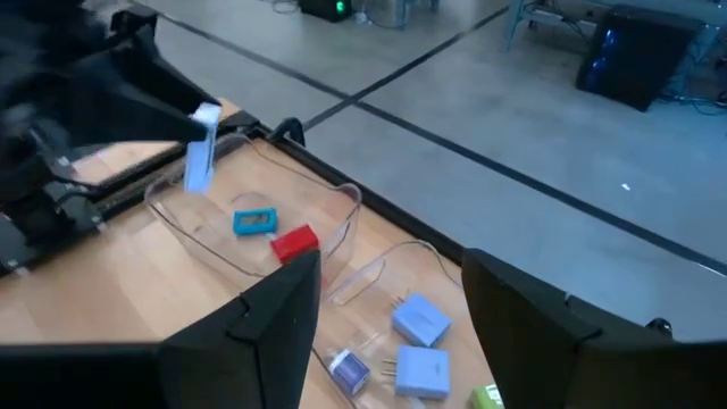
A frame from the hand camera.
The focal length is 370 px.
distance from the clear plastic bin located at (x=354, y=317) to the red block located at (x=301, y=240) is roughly 13.6 cm
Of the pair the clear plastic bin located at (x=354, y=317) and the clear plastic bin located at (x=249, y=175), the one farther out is the clear plastic bin located at (x=249, y=175).
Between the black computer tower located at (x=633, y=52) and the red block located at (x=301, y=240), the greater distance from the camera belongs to the black computer tower.
